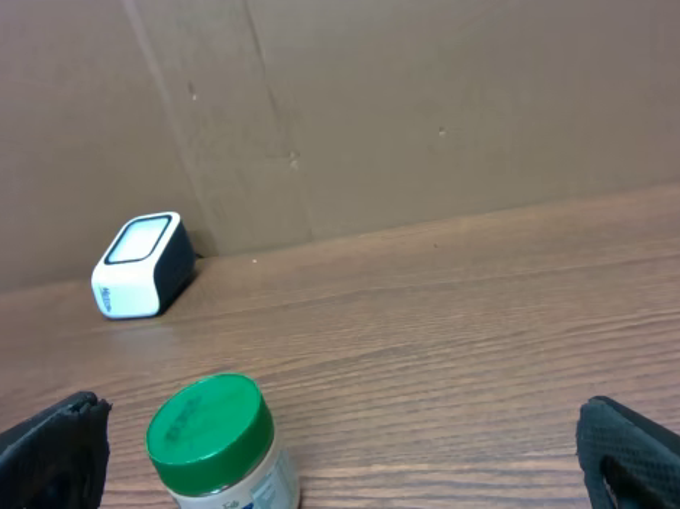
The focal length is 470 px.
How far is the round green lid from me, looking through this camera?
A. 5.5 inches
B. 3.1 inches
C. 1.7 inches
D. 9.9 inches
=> D
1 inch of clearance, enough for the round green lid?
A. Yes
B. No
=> B
